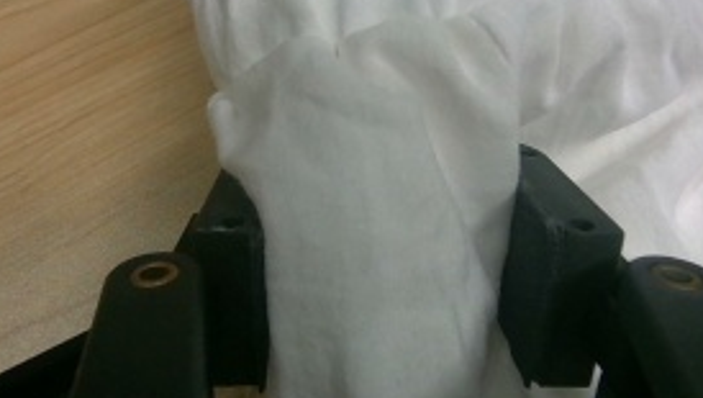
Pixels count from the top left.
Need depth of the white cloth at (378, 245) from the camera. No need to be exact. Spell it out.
eight centimetres

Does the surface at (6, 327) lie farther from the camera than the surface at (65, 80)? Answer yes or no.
no

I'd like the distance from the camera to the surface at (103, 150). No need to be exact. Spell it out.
twelve centimetres

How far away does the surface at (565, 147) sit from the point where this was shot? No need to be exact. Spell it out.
twelve centimetres

